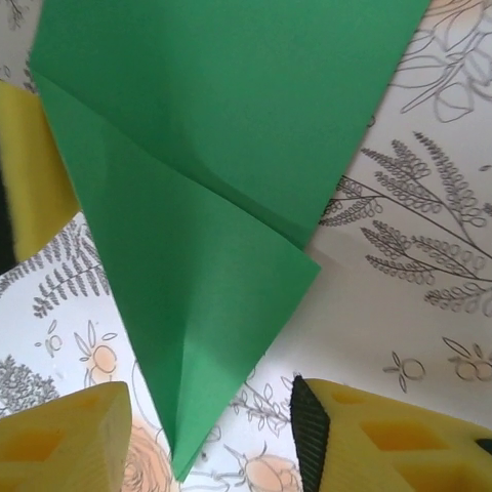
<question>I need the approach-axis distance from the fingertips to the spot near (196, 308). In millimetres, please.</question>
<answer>38</answer>
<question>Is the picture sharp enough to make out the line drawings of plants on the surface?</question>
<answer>Yes, the plant drawings are fairly clear, though the image is a little soft.</answer>
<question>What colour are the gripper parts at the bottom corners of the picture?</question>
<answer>Mostly yellow, with some black</answer>
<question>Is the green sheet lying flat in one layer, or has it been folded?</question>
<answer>It has been folded</answer>
